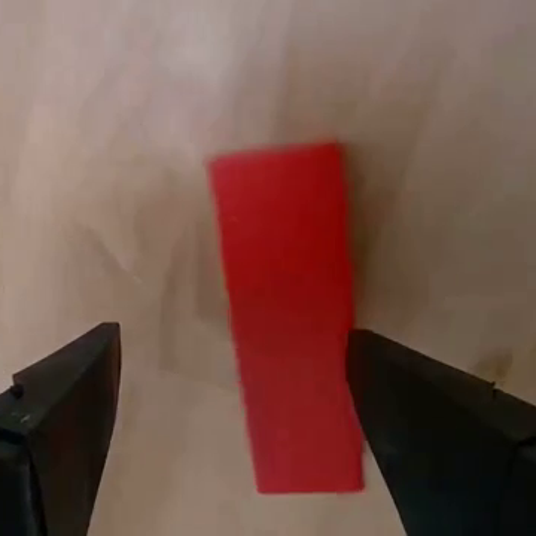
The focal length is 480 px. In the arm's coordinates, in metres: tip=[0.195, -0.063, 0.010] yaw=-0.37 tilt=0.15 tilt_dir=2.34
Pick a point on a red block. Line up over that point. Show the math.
Red block: pixel (286, 311)
Where the gripper would land: (245, 330)
Error right in the image ≈ 0.010 m
Error up in the image ≈ 0.006 m
Image right, in the arm's axes = (cos(yaw), sin(yaw)) = (cos(-0.37), sin(-0.37)) = (0.932, -0.362)
Image up, in the arm's axes = (-sin(yaw), cos(yaw)) = (0.362, 0.932)
Move = error right × image right + error up × image up = 0.010 × (0.932, -0.362) + 0.006 × (0.362, 0.932) = (0.011, 0.002) m
New position = tip + move = (0.195, -0.063) + (0.011, 0.002) = (0.206, -0.061) m
Distance to move = √(0.011² + 0.002²) = 0.011 m
Lined up already (within 0.02 m)? 0.011 < 0.02, so yes
